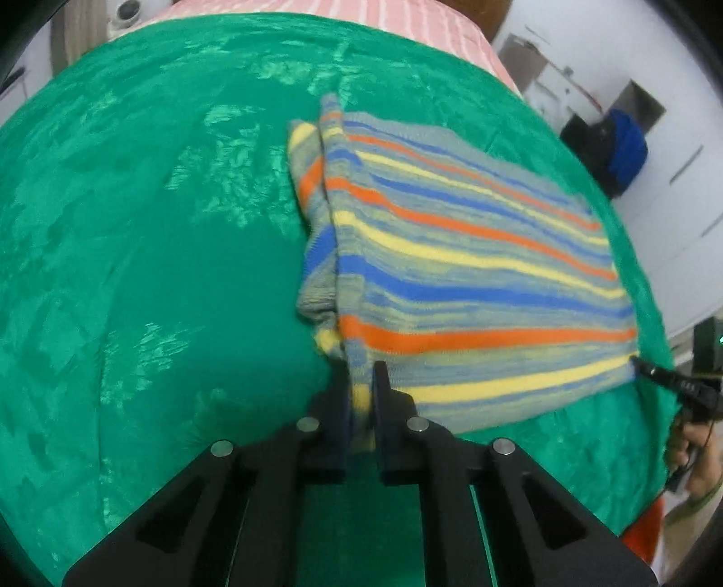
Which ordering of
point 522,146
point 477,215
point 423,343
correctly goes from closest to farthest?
point 423,343 → point 477,215 → point 522,146

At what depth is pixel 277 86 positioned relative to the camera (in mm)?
207

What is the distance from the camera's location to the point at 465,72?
0.492 meters

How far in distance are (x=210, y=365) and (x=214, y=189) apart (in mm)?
100

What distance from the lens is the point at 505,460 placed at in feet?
0.185

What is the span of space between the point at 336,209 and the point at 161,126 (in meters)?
0.170

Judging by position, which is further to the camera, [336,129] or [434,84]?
[434,84]

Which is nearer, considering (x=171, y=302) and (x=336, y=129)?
(x=171, y=302)

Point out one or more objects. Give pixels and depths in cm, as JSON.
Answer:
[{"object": "green bed cover", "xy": [158, 271], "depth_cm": 10.9}, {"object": "striped garment", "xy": [474, 271], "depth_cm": 15.6}]

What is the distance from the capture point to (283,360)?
11.2 centimetres

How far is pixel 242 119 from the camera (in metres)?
0.171

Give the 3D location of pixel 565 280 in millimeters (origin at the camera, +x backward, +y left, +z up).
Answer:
(-189, -177, 15)

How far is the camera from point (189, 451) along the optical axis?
83 millimetres

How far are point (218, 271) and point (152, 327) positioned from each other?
4.1 cm

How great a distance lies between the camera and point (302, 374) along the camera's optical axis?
113 millimetres

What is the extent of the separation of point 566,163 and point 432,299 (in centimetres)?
49.9

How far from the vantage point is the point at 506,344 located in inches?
5.54

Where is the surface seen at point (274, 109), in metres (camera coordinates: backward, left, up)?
(-0.188, 0.070, 0.160)
